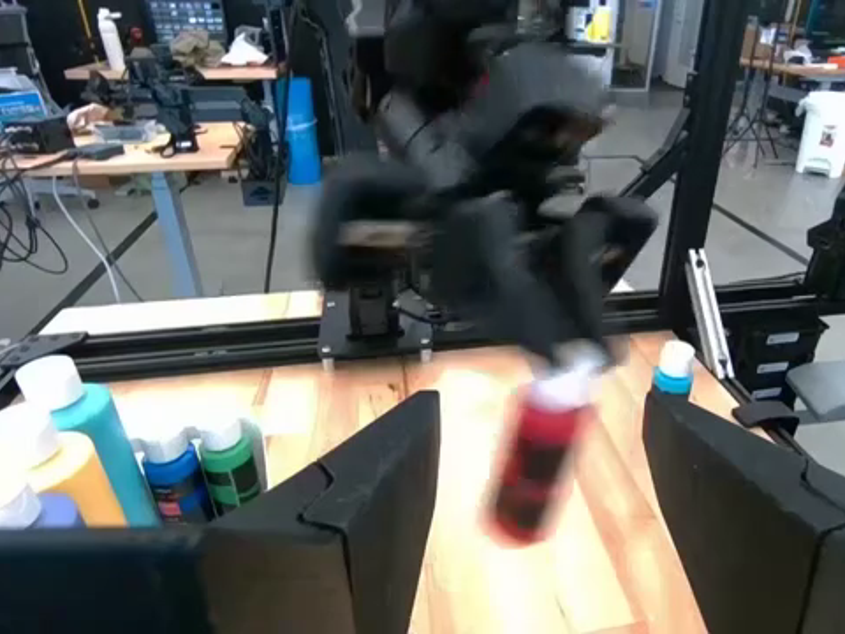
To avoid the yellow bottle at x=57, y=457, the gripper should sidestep right.
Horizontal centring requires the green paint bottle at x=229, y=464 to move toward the right.
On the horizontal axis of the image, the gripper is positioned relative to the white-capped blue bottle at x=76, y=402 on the right.
